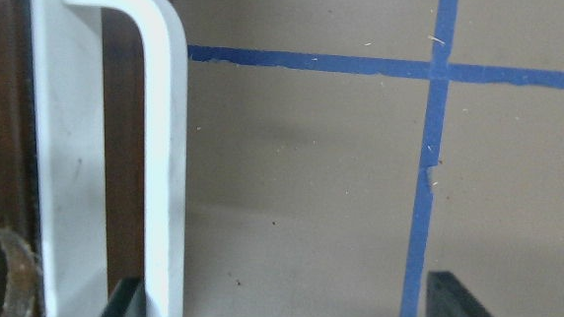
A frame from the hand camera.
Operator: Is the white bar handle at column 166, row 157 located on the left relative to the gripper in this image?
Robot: Yep
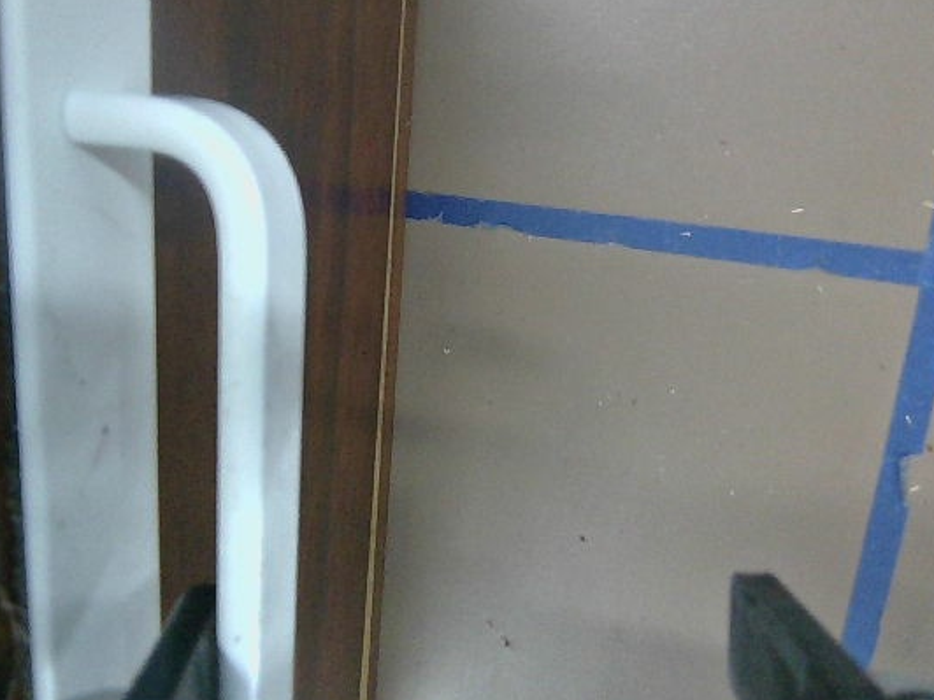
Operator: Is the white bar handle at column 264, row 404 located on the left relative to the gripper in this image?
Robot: Yep
